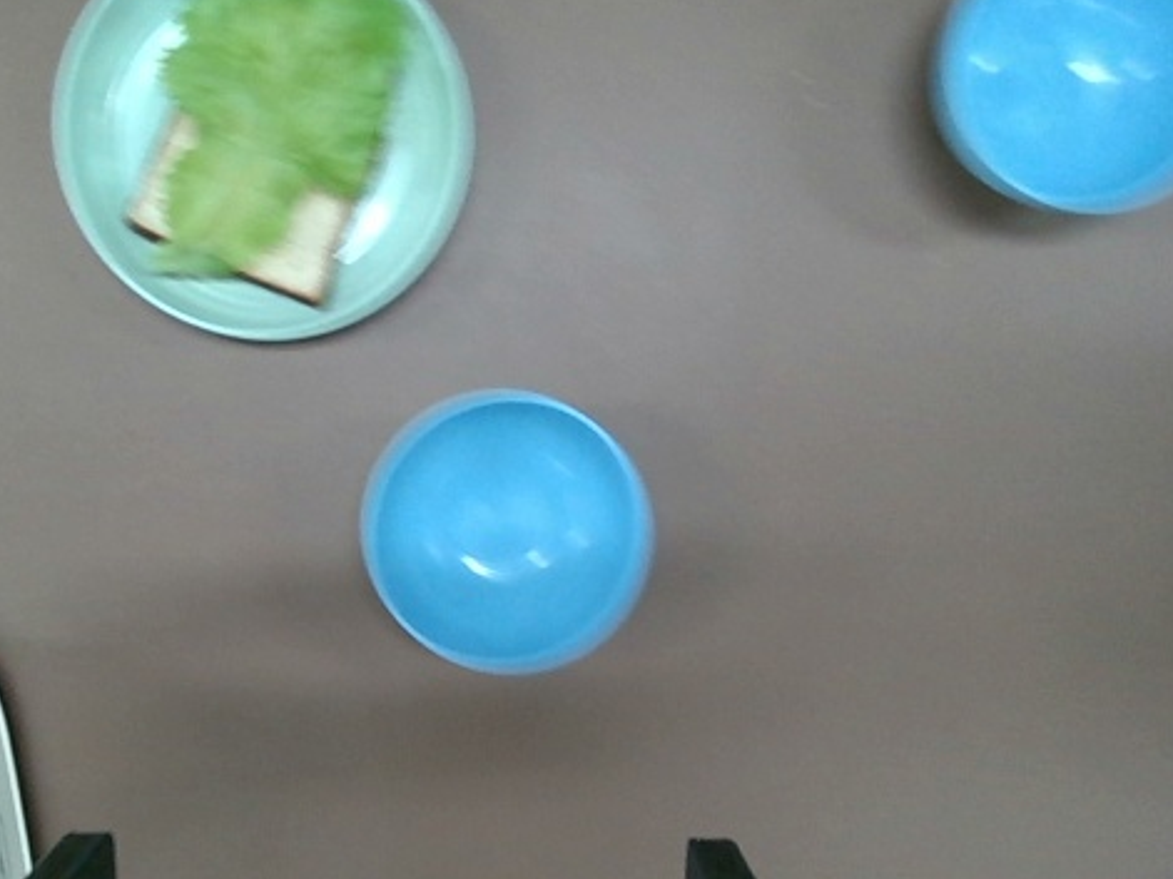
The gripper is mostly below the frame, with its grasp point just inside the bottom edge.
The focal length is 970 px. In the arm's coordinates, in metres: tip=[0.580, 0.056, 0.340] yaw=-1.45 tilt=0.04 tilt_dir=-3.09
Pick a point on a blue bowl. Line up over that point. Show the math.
Blue bowl: pixel (504, 526)
Going straight down, the gripper lands at: (448, 527)
Gap right in the image ≈ 0.029 m
Gap up in the image ≈ -0.002 m
Image right, in the arm's axes = (cos(yaw), sin(yaw)) = (cos(-1.45), sin(-1.45)) = (0.121, -0.993)
Image up, in the arm's axes = (-sin(yaw), cos(yaw)) = (0.993, 0.121)
Move = gap right · image right + gap up · image up = 0.029 · (0.121, -0.993) + (-0.002) · (0.993, 0.121) = (0.002, -0.029) m
Goal = tip + move = (0.580, 0.056) + (0.002, -0.029) = (0.582, 0.027) m
Length of the move = √(0.002² + (-0.029)²) = 0.029 m
Lined up already (within 0.02 m)? 0.029 ≥ 0.02, so no
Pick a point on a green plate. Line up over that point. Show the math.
Green plate: pixel (113, 108)
Going straight down, the gripper lands at: (448, 527)
Gap right in the image ≈ -0.163 m
Gap up in the image ≈ 0.214 m
Image right, in the arm's axes = (cos(yaw), sin(yaw)) = (cos(-1.45), sin(-1.45)) = (0.121, -0.993)
Image up, in the arm's axes = (-sin(yaw), cos(yaw)) = (0.993, 0.121)
Move = gap right · image right + gap up · image up = -0.163 · (0.121, -0.993) + 0.214 · (0.993, 0.121) = (0.193, 0.188) m
Goal = tip + move = (0.580, 0.056) + (0.193, 0.188) = (0.773, 0.244) m
Length of the move = √(0.193² + 0.188²) = 0.269 m
Lined up already (within 0.02 m)? 0.269 ≥ 0.02, so no
